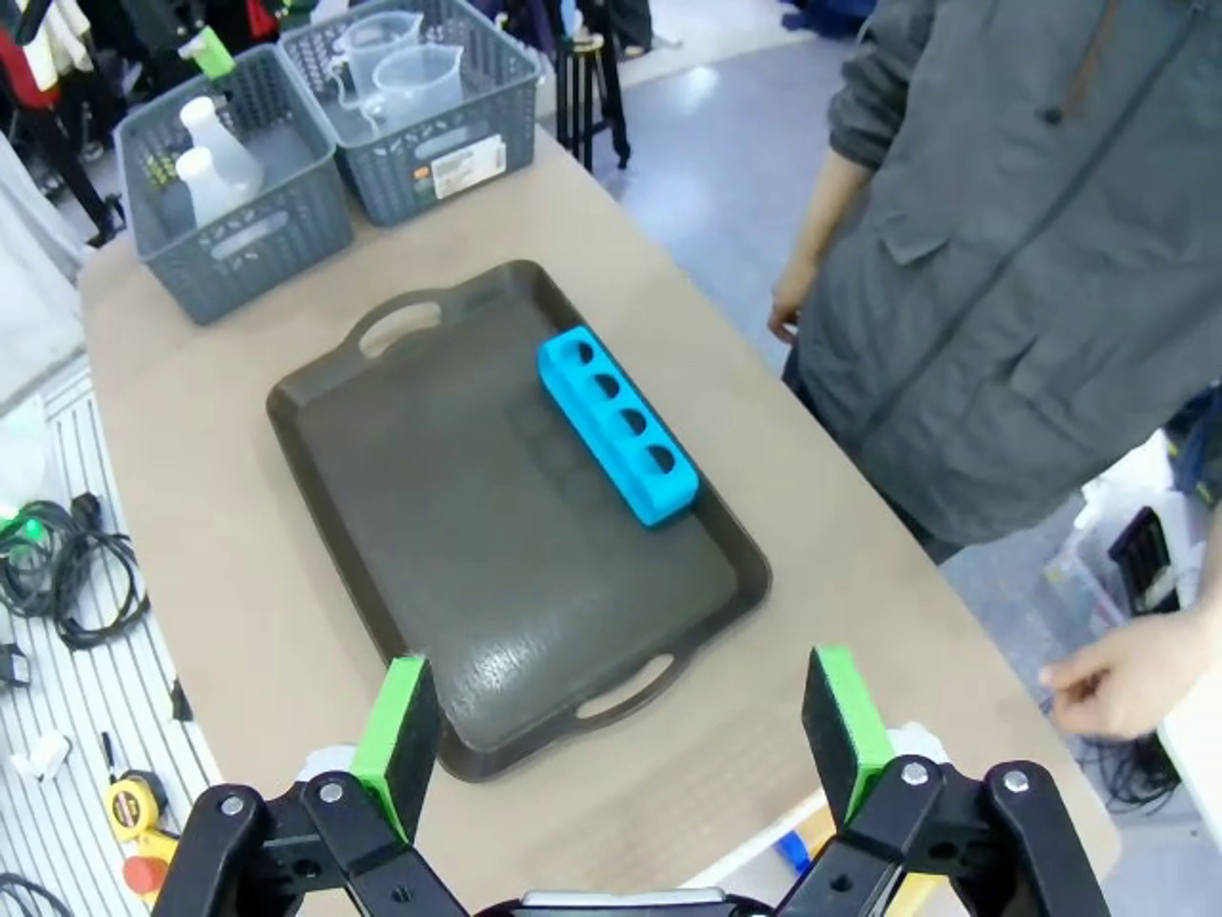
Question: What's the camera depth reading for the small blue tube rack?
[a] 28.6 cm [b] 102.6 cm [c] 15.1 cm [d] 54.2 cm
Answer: [d] 54.2 cm

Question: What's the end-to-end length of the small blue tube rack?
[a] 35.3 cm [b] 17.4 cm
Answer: [b] 17.4 cm

